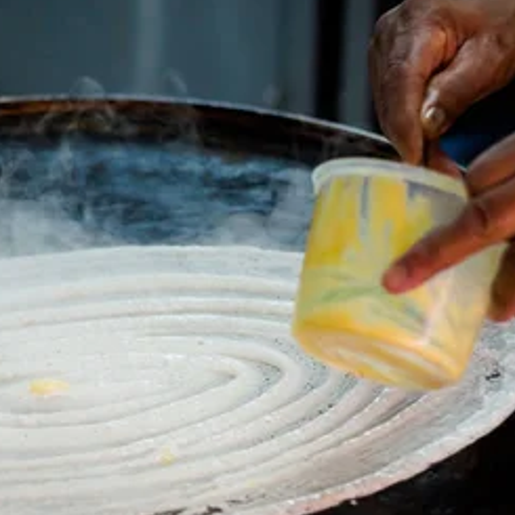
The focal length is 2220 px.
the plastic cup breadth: 8.7 cm
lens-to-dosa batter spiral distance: 98.1 cm
